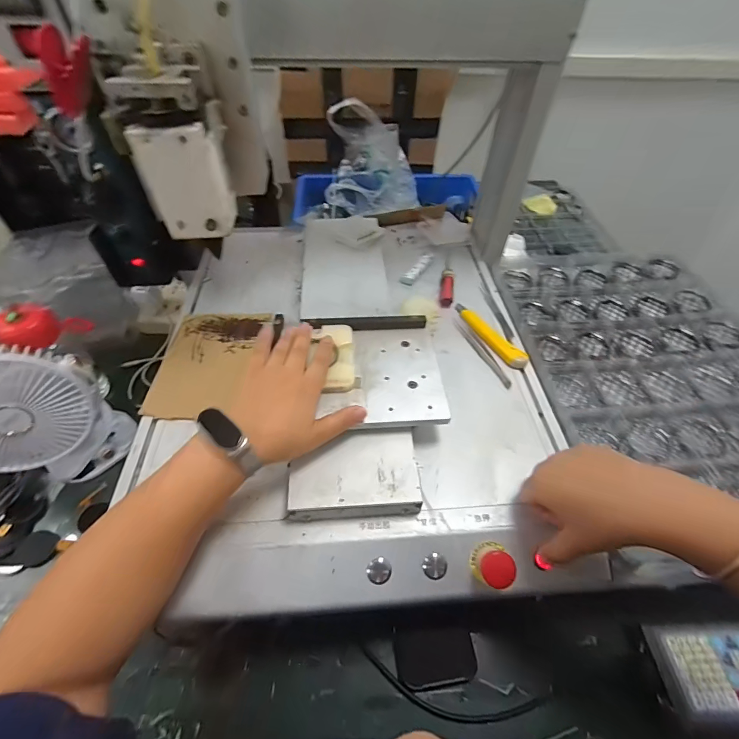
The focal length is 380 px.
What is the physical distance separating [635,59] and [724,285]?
0.78 m

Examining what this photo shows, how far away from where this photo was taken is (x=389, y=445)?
1.227 ft

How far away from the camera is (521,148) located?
0.49 meters

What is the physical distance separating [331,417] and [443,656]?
281 mm

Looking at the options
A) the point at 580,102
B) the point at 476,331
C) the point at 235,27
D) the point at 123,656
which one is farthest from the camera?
the point at 580,102

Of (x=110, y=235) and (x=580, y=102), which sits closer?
(x=110, y=235)

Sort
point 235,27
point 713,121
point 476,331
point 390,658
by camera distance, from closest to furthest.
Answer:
point 235,27 < point 390,658 < point 476,331 < point 713,121

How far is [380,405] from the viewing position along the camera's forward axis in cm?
38.3

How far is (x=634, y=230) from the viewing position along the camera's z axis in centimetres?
144.1

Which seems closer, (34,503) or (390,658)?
(390,658)

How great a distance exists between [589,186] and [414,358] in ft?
5.00

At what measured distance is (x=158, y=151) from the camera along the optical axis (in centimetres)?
30.2

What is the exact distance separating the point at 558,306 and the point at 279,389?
1.416ft

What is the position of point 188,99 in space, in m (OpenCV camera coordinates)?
(-0.134, -0.200, 0.282)

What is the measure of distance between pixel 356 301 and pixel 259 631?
0.40 m

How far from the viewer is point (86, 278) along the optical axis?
0.56 meters

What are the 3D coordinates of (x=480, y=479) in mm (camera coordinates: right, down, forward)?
(109, 108, 374)

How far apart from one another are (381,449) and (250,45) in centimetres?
42.4

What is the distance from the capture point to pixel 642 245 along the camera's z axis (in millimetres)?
1430

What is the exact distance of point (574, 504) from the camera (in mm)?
304

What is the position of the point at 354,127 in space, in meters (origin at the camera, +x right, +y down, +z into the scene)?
(-0.033, -0.551, 0.866)

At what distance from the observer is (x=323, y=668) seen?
395 millimetres

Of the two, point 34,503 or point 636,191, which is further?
point 636,191
